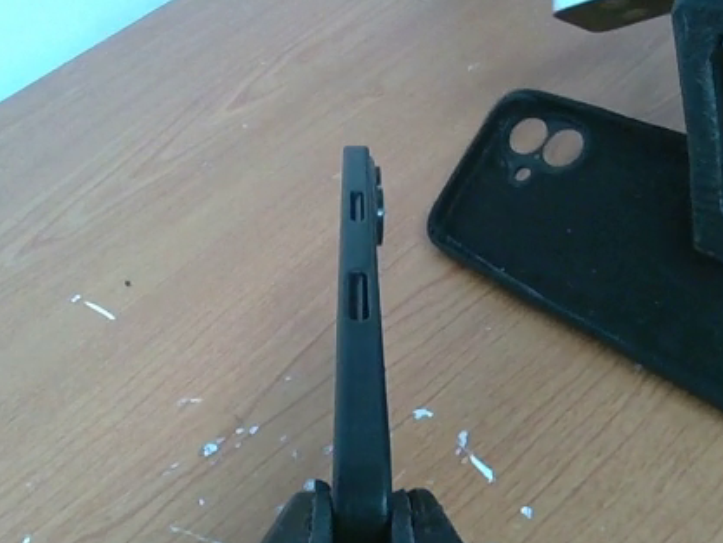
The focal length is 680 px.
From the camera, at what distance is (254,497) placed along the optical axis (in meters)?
0.230

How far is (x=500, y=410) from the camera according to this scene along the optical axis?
0.230 meters

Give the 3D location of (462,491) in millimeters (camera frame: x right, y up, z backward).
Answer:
(32, -70, -214)

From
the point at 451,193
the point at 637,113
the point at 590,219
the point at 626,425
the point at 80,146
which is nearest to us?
the point at 626,425

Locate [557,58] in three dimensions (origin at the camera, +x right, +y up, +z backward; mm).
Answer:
(104, 113, -362)

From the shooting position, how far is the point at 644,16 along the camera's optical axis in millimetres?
248

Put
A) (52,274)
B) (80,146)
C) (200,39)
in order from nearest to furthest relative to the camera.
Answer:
(52,274), (80,146), (200,39)

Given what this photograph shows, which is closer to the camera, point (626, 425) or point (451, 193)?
point (626, 425)

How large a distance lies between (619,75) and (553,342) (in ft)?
0.545

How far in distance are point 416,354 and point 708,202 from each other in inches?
4.34

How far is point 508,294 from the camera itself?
0.865 ft

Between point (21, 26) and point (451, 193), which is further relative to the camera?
point (21, 26)

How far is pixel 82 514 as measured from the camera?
0.242 m

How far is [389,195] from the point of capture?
1.053ft

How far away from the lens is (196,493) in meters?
0.237

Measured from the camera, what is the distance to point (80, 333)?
1.010 ft

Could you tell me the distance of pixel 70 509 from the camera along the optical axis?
24.5 centimetres

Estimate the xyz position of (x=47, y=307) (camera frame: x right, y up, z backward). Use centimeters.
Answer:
(-15.3, -1.8, -32.6)

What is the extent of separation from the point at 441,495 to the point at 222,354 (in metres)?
0.110

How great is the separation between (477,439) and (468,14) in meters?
0.286

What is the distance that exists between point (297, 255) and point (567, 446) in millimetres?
146

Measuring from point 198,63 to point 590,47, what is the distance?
0.833ft

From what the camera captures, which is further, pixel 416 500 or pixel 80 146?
pixel 80 146
